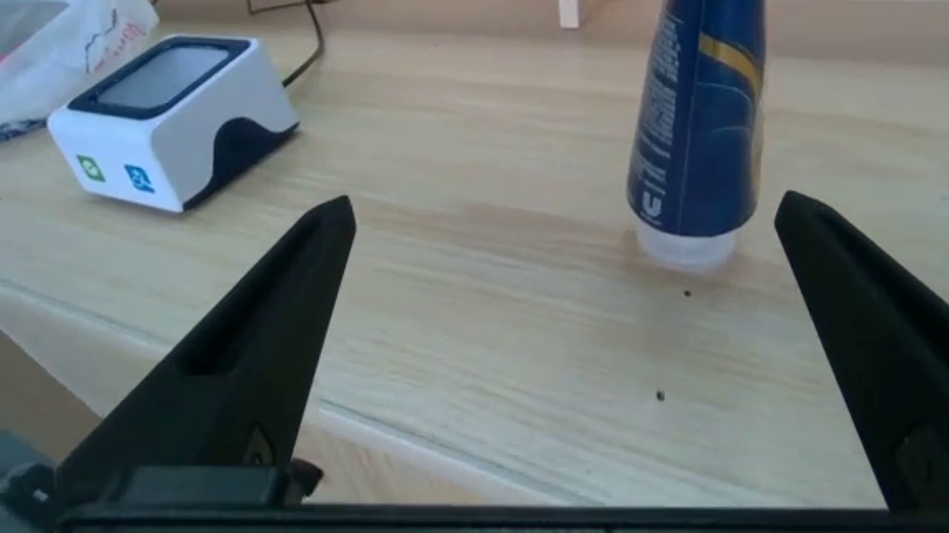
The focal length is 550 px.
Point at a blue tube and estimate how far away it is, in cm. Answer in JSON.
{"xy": [695, 150], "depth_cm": 21.0}
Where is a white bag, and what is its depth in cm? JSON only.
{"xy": [78, 19], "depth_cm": 45.5}
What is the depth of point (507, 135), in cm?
37.3
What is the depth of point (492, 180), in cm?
33.5
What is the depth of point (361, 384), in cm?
23.8
